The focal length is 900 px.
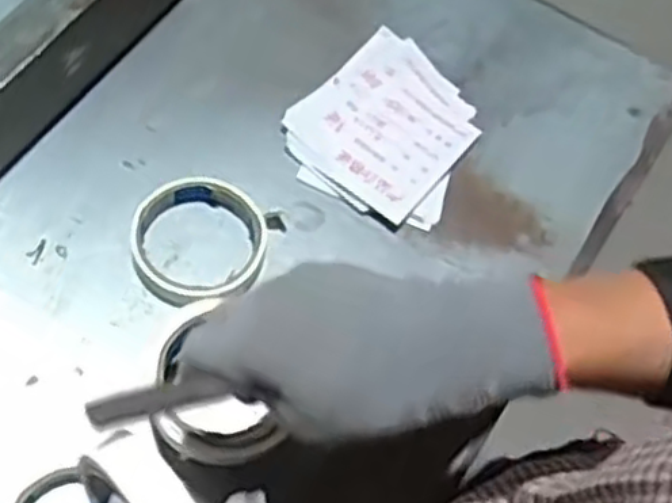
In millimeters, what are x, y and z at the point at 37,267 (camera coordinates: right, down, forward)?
(-198, 11, 580)

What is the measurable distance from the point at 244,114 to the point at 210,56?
5.5 cm

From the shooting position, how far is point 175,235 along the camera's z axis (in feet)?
2.01

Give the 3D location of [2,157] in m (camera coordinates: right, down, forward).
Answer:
(-0.221, -0.062, 0.574)

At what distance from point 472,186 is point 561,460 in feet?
0.73

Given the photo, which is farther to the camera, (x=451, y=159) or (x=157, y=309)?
(x=451, y=159)

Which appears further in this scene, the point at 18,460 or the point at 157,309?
the point at 157,309

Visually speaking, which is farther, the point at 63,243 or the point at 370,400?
the point at 63,243

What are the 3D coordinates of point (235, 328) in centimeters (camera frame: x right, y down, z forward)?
(-4.3, 3.3, 38.0)

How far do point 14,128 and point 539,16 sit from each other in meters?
0.41

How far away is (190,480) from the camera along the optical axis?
538 mm

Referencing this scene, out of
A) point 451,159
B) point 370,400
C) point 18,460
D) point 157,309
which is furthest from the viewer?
point 451,159

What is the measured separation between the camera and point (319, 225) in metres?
0.63

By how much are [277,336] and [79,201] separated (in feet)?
0.95

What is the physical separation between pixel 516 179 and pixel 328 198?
0.437 feet

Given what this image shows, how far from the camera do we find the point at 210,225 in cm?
61.7

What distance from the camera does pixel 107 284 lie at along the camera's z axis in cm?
58.4

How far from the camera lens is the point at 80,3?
1.899 ft

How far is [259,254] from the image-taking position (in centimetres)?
61.0

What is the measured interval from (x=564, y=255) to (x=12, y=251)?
373 mm

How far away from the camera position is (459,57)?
701 mm

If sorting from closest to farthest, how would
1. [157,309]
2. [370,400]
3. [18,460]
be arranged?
[370,400]
[18,460]
[157,309]

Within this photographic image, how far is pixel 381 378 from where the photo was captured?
0.35 metres
